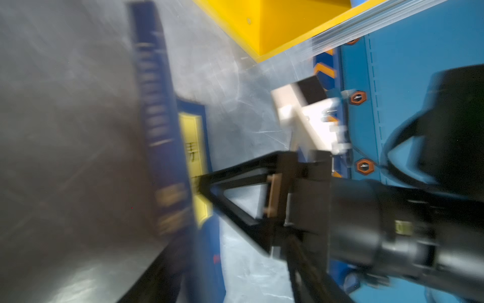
After a 20 centimetres push forward along its pointing axis, is the end effector still shy of the yellow label at pixel column 190, row 121?
=> no
up or down in the picture so the gripper points at the yellow label at pixel column 190, row 121
=> up
Work out how far left or right the yellow label at pixel column 190, row 121 is from the claw. Give it in centimeters. No need to be exact. Number only. Positive means left.
=> +4
